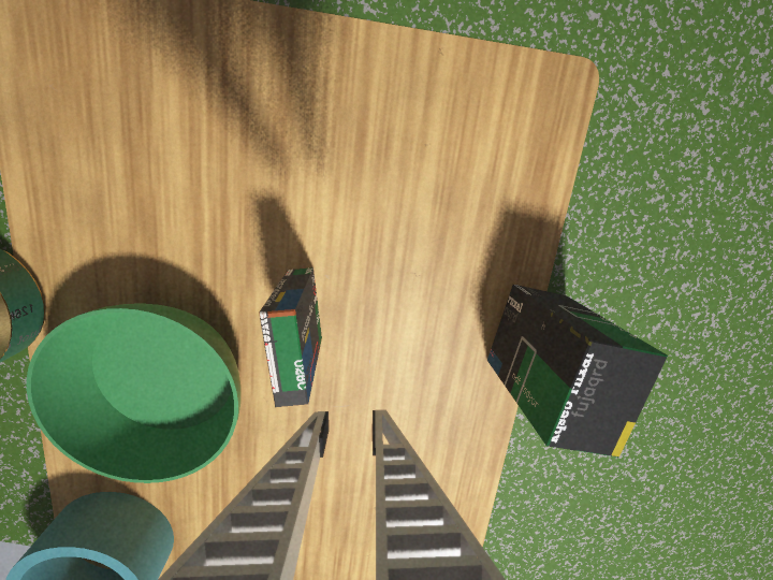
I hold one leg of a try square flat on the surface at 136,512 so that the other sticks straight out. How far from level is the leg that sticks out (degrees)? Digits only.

0

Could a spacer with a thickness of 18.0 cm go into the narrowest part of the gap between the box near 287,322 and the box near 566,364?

No.

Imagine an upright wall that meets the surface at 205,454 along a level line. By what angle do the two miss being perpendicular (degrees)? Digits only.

79

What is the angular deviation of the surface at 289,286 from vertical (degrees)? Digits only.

0

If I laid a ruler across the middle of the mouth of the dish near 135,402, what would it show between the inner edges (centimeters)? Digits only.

12.1

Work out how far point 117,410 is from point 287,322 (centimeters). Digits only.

19.3

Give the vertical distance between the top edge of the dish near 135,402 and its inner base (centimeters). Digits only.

3.8

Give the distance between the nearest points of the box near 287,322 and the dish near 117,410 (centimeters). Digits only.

3.6

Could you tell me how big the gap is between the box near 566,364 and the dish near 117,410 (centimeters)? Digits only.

17.7

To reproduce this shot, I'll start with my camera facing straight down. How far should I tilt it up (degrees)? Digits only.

18

